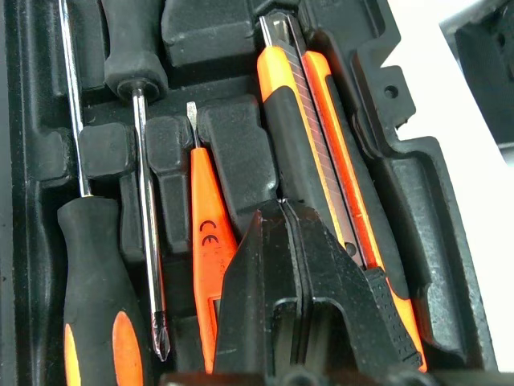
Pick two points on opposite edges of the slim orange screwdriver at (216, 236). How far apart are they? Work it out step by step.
True span: about 1.3 cm
Opposite edges: (192, 237), (233, 236)
Span in the image = sqrt((233 - 192)^2 + (237 - 236)^2) = 41 px
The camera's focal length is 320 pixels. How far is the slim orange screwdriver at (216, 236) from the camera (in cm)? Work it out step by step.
Distance from the camera = focal length * true span / span in the image = 320 * 1.3 / 41 = 10.1 cm
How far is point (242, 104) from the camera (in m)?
0.113
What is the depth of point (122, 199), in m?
0.109
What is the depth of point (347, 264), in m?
0.068
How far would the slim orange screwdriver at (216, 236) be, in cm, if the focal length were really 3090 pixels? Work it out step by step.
Distance from the camera = focal length * true span / span in the image = 3090 * 1.3 / 41 = 98.0 cm
